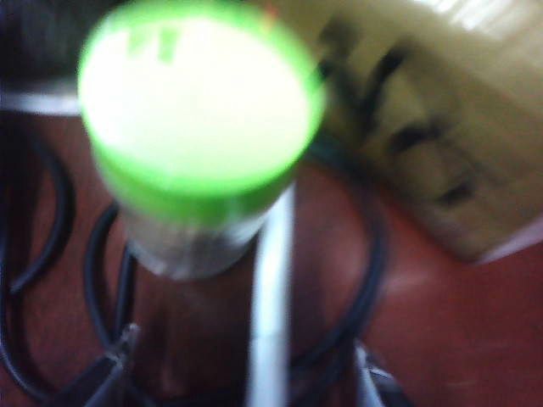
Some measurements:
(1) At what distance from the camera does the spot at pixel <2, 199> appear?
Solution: ~0.136 m.
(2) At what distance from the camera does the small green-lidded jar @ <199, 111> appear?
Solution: ~0.077 m.
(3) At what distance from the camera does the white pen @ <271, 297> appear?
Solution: ~0.129 m.
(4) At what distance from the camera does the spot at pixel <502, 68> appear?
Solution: ~0.101 m.
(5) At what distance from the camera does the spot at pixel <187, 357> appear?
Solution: ~0.126 m.
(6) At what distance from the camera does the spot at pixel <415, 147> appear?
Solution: ~0.142 m.
